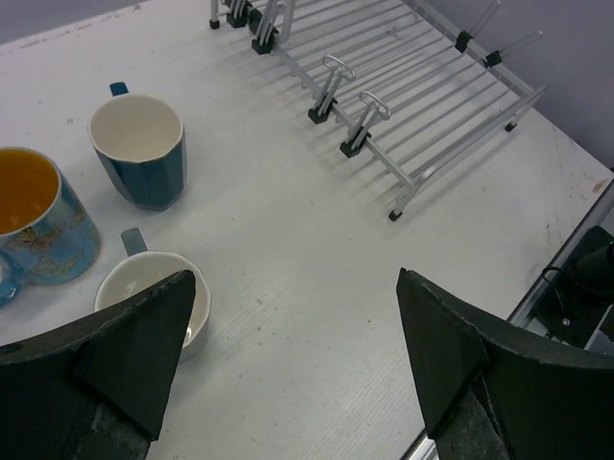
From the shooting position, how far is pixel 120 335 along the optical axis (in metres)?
0.091

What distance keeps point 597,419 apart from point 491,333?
3.2 centimetres

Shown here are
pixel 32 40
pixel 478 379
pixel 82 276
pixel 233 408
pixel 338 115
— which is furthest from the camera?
pixel 32 40

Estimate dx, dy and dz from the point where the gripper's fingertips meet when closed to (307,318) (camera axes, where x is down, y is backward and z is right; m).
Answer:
(0.069, -0.260, 0.002)

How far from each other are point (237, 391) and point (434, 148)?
0.430m

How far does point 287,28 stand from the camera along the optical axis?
45.5 centimetres

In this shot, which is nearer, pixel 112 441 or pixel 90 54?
pixel 112 441

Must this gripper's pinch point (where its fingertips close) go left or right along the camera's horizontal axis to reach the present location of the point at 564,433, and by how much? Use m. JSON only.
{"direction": "right", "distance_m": 0.047}

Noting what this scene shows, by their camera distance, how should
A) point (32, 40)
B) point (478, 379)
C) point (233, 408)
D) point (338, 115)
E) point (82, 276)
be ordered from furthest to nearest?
1. point (32, 40)
2. point (338, 115)
3. point (82, 276)
4. point (233, 408)
5. point (478, 379)

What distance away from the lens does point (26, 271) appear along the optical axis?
32.8 centimetres

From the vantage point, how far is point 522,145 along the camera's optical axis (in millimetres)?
608

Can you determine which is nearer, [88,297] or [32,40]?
[88,297]

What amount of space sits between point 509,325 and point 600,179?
678mm

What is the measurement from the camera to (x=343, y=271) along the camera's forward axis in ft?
1.450

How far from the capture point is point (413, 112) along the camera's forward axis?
58.8 centimetres

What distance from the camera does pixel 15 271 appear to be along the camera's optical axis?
1.070ft

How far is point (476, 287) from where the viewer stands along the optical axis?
46.9 cm

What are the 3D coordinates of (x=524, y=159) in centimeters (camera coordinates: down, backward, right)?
(-11.8, -59.4, 33.8)

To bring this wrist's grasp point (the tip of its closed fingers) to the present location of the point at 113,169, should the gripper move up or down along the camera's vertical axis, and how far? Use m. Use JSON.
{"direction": "up", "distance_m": 0.083}

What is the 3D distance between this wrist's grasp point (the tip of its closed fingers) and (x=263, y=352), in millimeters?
259

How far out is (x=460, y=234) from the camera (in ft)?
1.644

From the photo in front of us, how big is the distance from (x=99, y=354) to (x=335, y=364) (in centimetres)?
33.8

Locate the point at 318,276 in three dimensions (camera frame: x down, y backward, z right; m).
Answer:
(0.050, -0.433, 0.006)

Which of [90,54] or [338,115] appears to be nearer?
[338,115]

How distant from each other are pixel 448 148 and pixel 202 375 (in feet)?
1.511

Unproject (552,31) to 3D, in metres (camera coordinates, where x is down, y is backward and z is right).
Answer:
(-0.336, -0.616, 0.398)

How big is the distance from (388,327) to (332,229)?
5.26 inches
